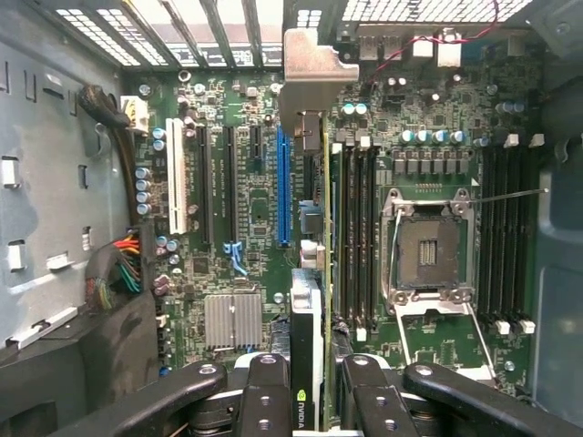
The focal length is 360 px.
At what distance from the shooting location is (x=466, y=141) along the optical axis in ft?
0.928

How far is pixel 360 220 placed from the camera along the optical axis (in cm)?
28.3

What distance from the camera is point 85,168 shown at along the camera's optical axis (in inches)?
8.74

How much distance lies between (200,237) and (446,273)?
0.200 metres

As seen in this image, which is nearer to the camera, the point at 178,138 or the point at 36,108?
the point at 36,108

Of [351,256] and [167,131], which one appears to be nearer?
[167,131]

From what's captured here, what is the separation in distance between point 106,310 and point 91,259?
1.32 inches

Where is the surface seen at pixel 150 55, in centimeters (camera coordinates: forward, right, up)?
(24.2, -9.5, 11.4)

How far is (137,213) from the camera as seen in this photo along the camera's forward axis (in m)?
0.277

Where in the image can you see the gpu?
[324, 273]

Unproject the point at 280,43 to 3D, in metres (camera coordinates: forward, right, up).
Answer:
(0.226, -0.007, 0.114)

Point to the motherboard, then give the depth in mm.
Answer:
[237,210], 281 mm

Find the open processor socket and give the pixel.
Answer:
[428, 250]

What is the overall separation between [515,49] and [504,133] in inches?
2.35

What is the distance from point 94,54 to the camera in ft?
0.758

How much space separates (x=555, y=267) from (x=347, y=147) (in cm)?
18.6

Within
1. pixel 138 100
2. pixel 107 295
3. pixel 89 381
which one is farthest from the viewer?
pixel 138 100

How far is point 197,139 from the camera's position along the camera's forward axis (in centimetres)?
27.2

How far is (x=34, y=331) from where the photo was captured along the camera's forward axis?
0.170 metres

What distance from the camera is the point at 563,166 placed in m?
0.267
